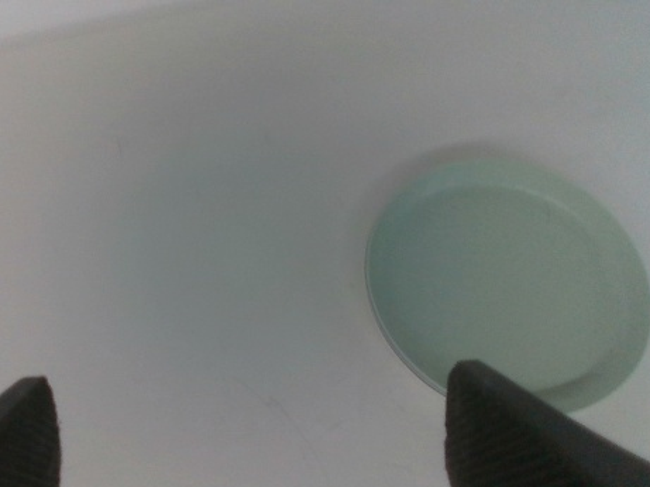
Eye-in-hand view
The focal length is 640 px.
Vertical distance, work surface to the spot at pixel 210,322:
0 millimetres
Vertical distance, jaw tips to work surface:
305 millimetres
